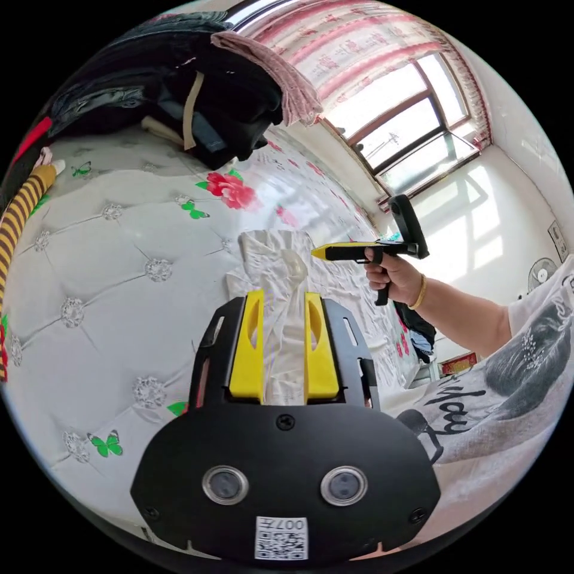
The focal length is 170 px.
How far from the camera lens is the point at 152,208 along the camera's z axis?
0.180m

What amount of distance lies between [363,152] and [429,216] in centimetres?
114.0

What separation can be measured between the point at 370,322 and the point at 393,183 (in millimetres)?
2329

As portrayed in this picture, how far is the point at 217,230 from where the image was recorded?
0.817 feet

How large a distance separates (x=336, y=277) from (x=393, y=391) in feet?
1.327

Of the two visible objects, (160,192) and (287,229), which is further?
(287,229)

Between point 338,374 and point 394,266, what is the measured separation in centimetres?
23.9

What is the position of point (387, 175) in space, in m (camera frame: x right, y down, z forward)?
(1.319, -1.558, 1.701)

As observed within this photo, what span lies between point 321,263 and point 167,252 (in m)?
0.347

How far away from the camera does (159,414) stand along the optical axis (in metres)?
0.102

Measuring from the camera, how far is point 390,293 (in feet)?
0.922

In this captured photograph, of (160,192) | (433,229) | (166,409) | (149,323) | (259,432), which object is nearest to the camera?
(259,432)

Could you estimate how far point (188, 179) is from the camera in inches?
9.79

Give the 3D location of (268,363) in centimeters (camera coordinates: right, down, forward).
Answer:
(-2.7, 9.4, 21.0)

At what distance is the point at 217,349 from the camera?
7.6 centimetres

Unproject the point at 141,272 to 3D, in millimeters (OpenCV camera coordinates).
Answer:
(-167, -21, 146)

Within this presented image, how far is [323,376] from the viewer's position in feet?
0.218

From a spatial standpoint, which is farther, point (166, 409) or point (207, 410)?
point (166, 409)

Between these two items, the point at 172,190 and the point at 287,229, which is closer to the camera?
the point at 172,190

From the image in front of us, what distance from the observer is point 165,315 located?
151 mm

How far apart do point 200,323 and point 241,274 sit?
0.324ft

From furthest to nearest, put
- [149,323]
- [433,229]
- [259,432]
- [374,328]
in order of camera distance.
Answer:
1. [433,229]
2. [374,328]
3. [149,323]
4. [259,432]

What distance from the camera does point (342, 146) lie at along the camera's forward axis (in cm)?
129.3
